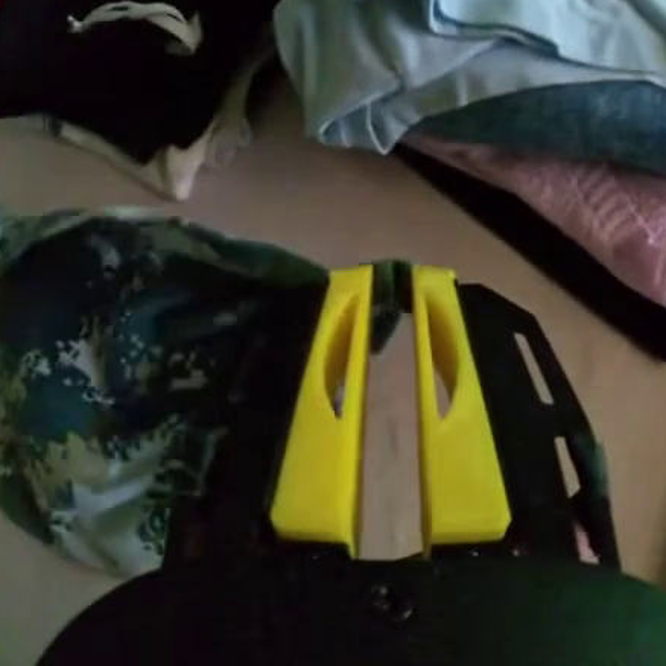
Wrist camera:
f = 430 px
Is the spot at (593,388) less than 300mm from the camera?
Yes.
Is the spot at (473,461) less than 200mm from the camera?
Yes.
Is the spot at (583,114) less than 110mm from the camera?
No.
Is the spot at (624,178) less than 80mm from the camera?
No.
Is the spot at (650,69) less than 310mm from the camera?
Yes.
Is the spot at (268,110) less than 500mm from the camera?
Yes.
